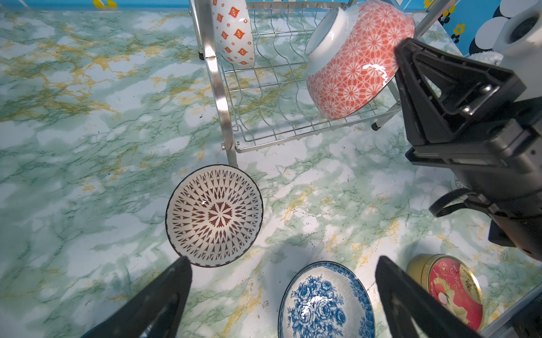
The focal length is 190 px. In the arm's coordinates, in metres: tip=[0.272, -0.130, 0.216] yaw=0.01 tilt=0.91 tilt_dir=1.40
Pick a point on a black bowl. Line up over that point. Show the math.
Black bowl: pixel (213, 214)
Going straight down, the gripper lands at: (249, 255)
Gap right in the picture ≈ -0.054 m
Gap up in the picture ≈ 0.052 m
Picture right, in the arm's axes = (cos(yaw), sin(yaw)) = (cos(0.01), sin(0.01)) = (1.000, 0.010)
Picture up, in the arm's axes = (-sin(yaw), cos(yaw)) = (-0.010, 1.000)
Move = gap right × picture right + gap up × picture up = -0.054 × (1.000, 0.010) + 0.052 × (-0.010, 1.000) = (-0.055, 0.051) m
Target = tip + move = (0.272, -0.130) + (-0.055, 0.051) = (0.217, -0.079) m
Length of the move = √((-0.055)² + 0.051²) = 0.075 m
Lined up before moving (within 0.02 m)? 0.075 ≥ 0.02, so no
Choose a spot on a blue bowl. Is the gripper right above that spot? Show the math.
Blue bowl: pixel (325, 301)
Going straight down, the gripper lands at: (249, 255)
Gap right in the picture ≈ 0.110 m
Gap up in the picture ≈ -0.056 m
Picture right, in the arm's axes = (cos(yaw), sin(yaw)) = (cos(0.01), sin(0.01)) = (1.000, 0.010)
Picture up, in the arm's axes = (-sin(yaw), cos(yaw)) = (-0.010, 1.000)
Move = gap right × picture right + gap up × picture up = 0.110 × (1.000, 0.010) + (-0.056) × (-0.010, 1.000) = (0.111, -0.055) m
Target = tip + move = (0.272, -0.130) + (0.111, -0.055) = (0.383, -0.185) m
Length of the move = √(0.111² + (-0.055)²) = 0.124 m
Lined up (within 0.02 m)? 0.124 ≥ 0.02, so no
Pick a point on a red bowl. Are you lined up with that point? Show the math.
Red bowl: pixel (355, 61)
Going straight down, the gripper lands at: (249, 255)
Gap right in the picture ≈ 0.065 m
Gap up in the picture ≈ 0.143 m
Picture right, in the arm's axes = (cos(yaw), sin(yaw)) = (cos(0.01), sin(0.01)) = (1.000, 0.010)
Picture up, in the arm's axes = (-sin(yaw), cos(yaw)) = (-0.010, 1.000)
Move = gap right × picture right + gap up × picture up = 0.065 × (1.000, 0.010) + 0.143 × (-0.010, 1.000) = (0.064, 0.144) m
Target = tip + move = (0.272, -0.130) + (0.064, 0.144) = (0.336, 0.014) m
Length of the move = √(0.064² + 0.144²) = 0.158 m
Lined up (within 0.02 m)? 0.158 ≥ 0.02, so no
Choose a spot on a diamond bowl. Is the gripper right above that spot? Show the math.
Diamond bowl: pixel (234, 31)
Going straight down, the gripper lands at: (249, 255)
Gap right in the picture ≈ -0.044 m
Gap up in the picture ≈ 0.256 m
Picture right, in the arm's axes = (cos(yaw), sin(yaw)) = (cos(0.01), sin(0.01)) = (1.000, 0.010)
Picture up, in the arm's axes = (-sin(yaw), cos(yaw)) = (-0.010, 1.000)
Move = gap right × picture right + gap up × picture up = -0.044 × (1.000, 0.010) + 0.256 × (-0.010, 1.000) = (-0.047, 0.256) m
Target = tip + move = (0.272, -0.130) + (-0.047, 0.256) = (0.225, 0.126) m
Length of the move = √((-0.047)² + 0.256²) = 0.260 m
Lined up (within 0.02 m)? 0.260 ≥ 0.02, so no
